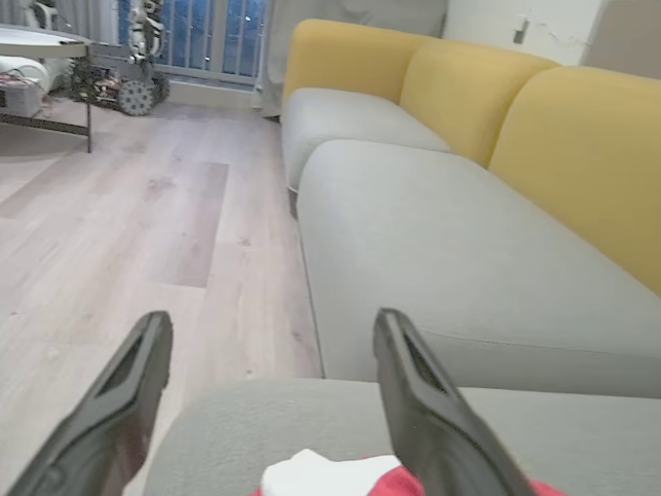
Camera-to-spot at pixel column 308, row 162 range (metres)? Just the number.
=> 1.64
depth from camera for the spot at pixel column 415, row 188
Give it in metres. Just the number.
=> 1.24
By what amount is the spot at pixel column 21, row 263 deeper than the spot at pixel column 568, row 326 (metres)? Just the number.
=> 0.50
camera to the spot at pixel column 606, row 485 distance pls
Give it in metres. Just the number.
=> 0.48
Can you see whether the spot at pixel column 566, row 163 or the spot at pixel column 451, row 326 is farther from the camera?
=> spot at pixel column 566, row 163
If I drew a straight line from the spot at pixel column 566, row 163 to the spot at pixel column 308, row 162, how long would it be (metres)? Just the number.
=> 0.71
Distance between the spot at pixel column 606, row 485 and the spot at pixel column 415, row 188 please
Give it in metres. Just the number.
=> 0.83
